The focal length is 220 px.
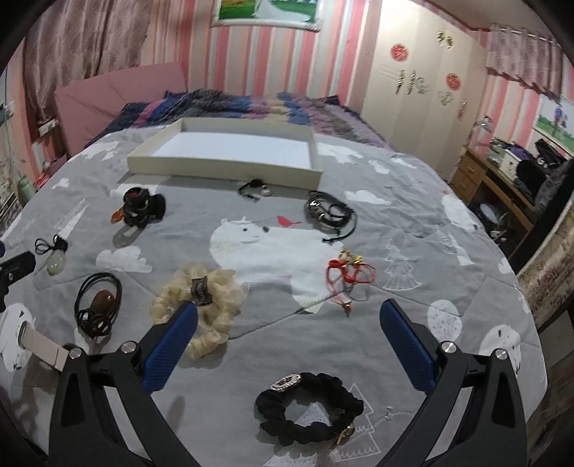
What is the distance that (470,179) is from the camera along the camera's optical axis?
1587 millimetres

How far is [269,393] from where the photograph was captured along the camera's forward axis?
12.1 cm

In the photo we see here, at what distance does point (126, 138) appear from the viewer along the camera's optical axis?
43.3cm

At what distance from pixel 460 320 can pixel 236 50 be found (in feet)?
10.233

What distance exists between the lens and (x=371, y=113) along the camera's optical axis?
2.002 meters

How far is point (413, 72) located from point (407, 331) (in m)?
2.676

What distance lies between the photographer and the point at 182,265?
19.6cm

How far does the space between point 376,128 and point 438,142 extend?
887 mm

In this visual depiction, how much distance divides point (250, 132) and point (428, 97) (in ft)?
8.148

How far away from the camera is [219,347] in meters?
0.151

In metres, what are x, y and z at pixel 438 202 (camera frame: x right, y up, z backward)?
(0.318, 0.070, -0.382)

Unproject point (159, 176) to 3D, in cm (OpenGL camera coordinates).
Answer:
(-21.0, 9.8, -31.1)

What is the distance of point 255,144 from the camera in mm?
440

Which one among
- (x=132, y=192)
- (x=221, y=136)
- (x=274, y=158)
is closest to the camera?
(x=132, y=192)

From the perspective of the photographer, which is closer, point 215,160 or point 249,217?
point 249,217

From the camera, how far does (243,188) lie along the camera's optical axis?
0.308 m

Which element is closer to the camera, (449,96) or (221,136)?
(221,136)

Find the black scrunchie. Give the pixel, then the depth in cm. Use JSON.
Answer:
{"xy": [309, 409], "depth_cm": 12.3}
